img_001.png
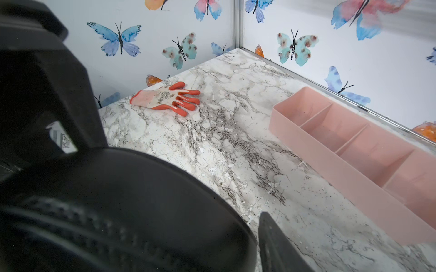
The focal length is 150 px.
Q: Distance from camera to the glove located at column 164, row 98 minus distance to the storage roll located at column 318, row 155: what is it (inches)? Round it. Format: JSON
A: {"value_in": 7}
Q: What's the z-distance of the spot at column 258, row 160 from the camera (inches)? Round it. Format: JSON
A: {"value_in": 13}
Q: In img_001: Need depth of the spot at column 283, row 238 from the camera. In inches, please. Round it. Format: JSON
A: {"value_in": 3}
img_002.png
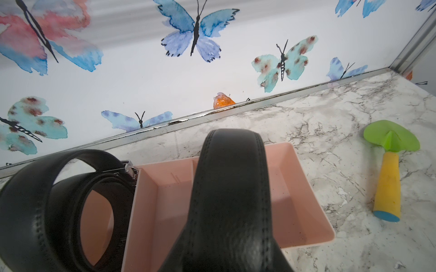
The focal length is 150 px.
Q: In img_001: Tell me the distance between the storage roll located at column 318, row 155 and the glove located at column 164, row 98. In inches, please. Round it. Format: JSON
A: {"value_in": 17}
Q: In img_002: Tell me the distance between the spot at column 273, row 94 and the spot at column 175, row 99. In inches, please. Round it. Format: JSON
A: {"value_in": 10}
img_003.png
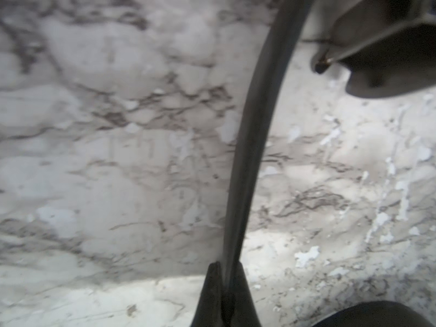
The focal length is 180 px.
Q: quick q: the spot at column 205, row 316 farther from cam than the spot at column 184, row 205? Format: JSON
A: {"value": false}
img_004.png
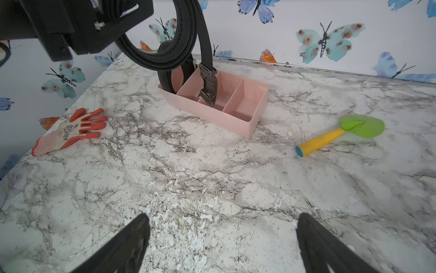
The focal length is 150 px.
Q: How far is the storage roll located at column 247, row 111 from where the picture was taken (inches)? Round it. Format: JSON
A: {"value_in": 17}
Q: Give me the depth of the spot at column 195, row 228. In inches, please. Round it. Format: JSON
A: {"value_in": 12}
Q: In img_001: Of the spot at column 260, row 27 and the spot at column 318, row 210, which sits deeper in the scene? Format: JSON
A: {"value": "spot at column 260, row 27"}
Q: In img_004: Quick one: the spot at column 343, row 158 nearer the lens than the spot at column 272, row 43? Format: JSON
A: {"value": true}
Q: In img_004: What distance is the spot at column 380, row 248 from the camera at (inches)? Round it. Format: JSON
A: {"value_in": 10}
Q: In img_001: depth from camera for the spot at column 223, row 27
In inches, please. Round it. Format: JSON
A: {"value_in": 26}
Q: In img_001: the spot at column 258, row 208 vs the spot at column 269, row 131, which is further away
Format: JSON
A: {"value": "spot at column 269, row 131"}
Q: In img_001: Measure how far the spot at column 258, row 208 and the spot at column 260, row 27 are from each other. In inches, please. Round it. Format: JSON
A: {"value_in": 24}
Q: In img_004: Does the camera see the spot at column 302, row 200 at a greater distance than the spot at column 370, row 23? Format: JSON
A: {"value": false}
